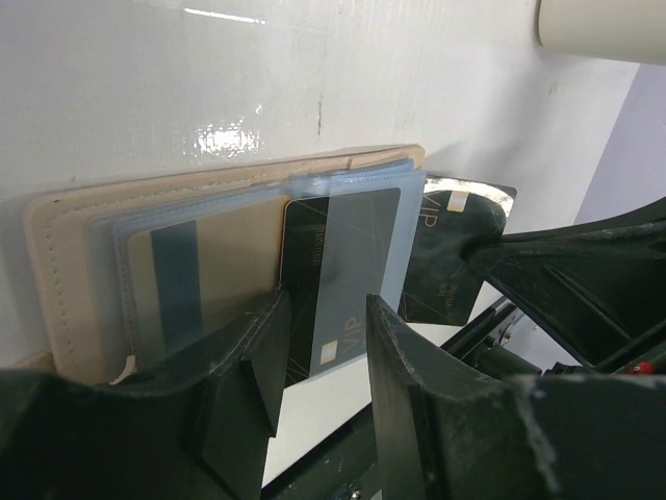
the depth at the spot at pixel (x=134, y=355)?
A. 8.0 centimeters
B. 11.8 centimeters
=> B.
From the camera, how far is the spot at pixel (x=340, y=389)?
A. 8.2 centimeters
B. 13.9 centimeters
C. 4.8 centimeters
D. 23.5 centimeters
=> D.
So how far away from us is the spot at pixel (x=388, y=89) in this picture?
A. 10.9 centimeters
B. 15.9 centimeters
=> B.
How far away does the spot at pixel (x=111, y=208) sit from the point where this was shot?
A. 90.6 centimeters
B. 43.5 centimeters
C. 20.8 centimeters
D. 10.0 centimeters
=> D.
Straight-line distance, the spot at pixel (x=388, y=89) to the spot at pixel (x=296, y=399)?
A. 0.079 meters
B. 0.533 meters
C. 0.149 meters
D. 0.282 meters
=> C.
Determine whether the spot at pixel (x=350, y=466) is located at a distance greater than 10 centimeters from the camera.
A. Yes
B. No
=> A.
